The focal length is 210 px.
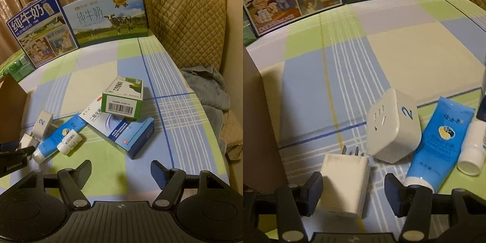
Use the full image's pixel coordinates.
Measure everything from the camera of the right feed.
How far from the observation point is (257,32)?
39.6cm

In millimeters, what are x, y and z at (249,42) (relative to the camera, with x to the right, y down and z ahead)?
(-260, -184, 394)

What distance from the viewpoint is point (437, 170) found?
15.9 centimetres

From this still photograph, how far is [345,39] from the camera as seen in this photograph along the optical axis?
1.093ft

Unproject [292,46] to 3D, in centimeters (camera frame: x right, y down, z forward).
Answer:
(-13.3, -14.2, 35.0)

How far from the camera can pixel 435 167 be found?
16.2 cm

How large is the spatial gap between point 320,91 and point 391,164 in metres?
0.14

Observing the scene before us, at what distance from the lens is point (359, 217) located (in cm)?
15.7

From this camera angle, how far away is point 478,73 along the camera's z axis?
24.7 cm

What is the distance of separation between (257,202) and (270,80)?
0.26m

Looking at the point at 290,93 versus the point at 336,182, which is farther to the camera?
the point at 290,93

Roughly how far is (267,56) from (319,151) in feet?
0.80

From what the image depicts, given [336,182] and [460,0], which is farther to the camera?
[460,0]

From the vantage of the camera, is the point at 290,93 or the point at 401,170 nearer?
the point at 401,170

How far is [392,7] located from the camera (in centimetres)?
38.9

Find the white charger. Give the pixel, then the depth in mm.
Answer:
(344, 186), 160 mm

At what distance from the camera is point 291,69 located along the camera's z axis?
1.005 feet

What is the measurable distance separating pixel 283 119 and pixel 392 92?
144 millimetres

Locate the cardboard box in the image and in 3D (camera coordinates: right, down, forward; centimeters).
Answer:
(243,128), at (-9.4, 0.5, 14.0)
